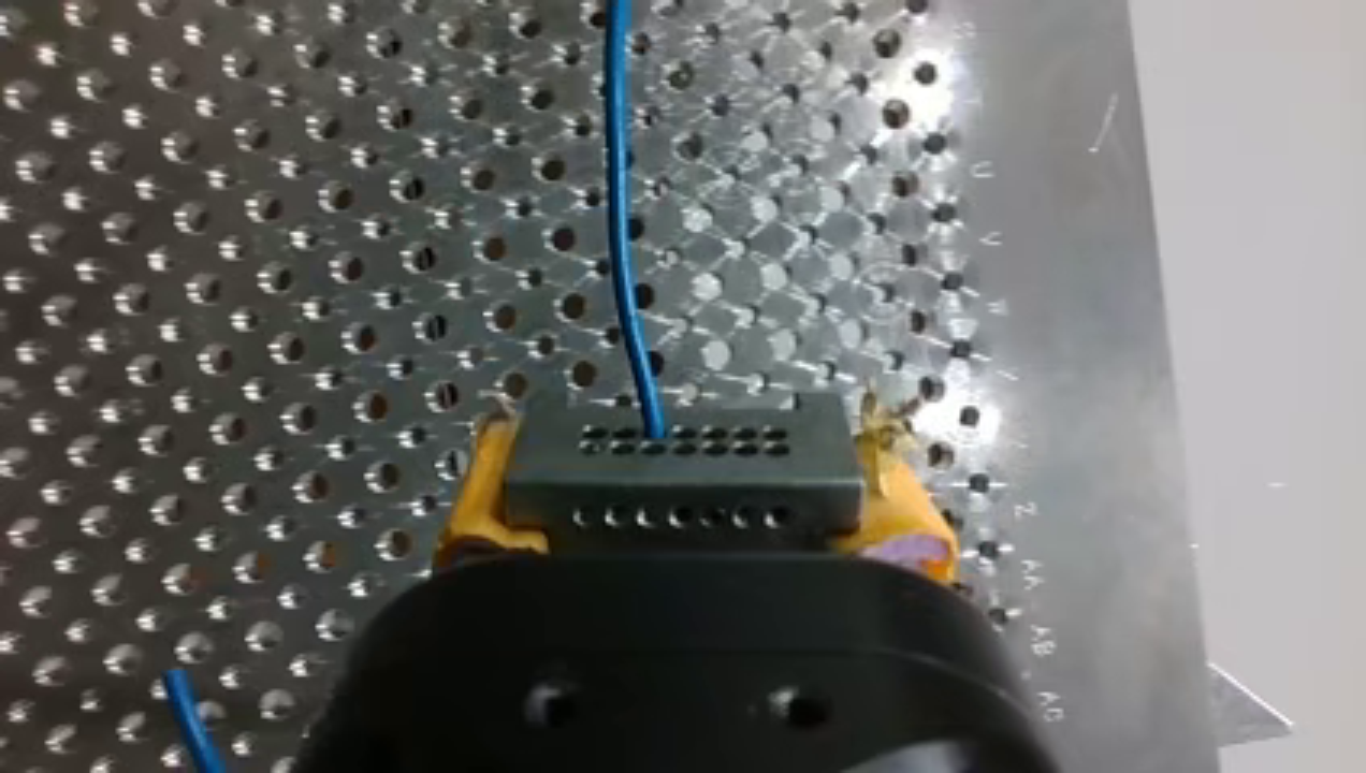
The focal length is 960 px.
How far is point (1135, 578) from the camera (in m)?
0.289
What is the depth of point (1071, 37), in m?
0.283
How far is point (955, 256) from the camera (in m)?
0.283
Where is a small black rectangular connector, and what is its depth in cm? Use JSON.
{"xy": [745, 484], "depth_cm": 11.3}
